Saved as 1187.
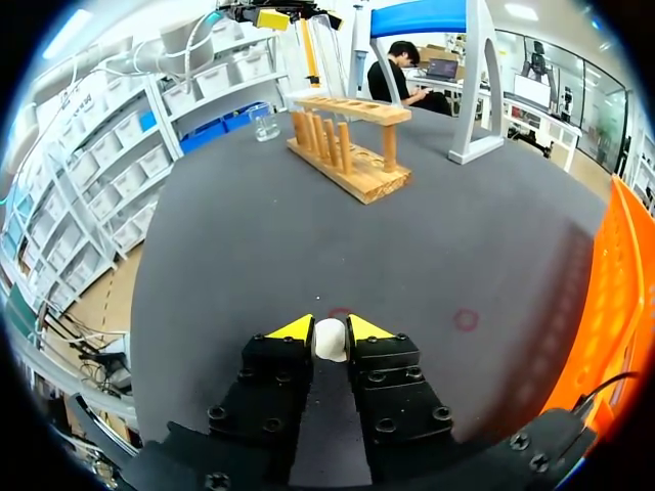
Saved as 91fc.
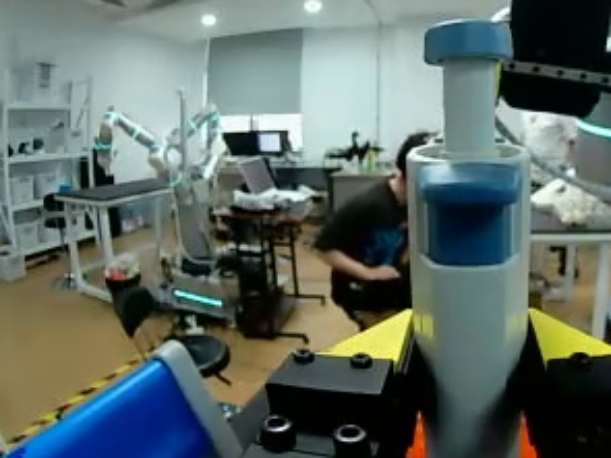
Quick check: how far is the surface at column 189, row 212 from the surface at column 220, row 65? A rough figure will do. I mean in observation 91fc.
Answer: 390 cm
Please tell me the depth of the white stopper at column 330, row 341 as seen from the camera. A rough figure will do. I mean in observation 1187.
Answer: 9 cm
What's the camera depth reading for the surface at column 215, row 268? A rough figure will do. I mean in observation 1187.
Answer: 19 cm
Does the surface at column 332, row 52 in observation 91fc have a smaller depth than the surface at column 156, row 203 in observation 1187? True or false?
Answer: False
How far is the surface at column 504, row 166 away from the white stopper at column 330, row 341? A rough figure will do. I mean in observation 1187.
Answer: 33 cm
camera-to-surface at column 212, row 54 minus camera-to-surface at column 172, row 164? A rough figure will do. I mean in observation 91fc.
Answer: 325 cm
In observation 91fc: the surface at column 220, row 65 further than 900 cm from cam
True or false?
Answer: False
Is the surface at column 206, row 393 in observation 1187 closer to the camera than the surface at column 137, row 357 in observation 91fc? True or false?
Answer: True
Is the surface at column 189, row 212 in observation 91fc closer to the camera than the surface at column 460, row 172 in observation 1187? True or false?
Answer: False
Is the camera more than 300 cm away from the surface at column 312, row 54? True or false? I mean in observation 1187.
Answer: False
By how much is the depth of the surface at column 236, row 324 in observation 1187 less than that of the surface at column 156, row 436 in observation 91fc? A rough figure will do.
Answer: 10 cm
